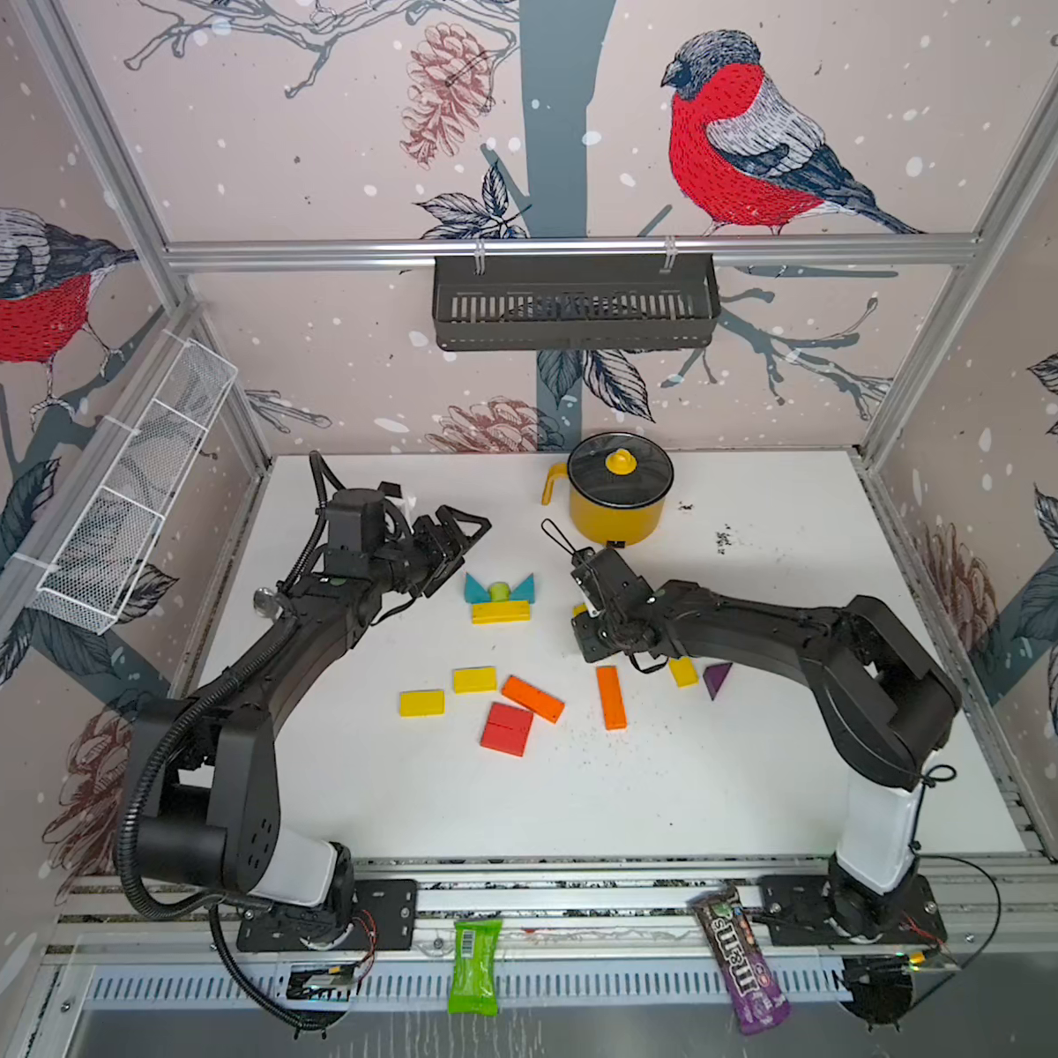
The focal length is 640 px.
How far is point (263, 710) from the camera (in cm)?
47.8
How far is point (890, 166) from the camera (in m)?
0.875
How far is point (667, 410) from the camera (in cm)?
120.6
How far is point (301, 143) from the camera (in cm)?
85.5
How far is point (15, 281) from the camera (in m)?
0.716
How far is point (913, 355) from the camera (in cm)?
109.6
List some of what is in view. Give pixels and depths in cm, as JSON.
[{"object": "leftmost yellow block", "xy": [413, 703], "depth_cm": 91.3}, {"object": "black wire shelf basket", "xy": [531, 301], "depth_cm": 107.5}, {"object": "yellow pot with lid", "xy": [618, 484], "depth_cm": 106.3}, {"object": "red square block", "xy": [507, 728], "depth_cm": 90.7}, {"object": "small yellow block", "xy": [483, 682], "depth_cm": 92.4}, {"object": "green snack packet", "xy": [476, 942], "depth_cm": 71.5}]
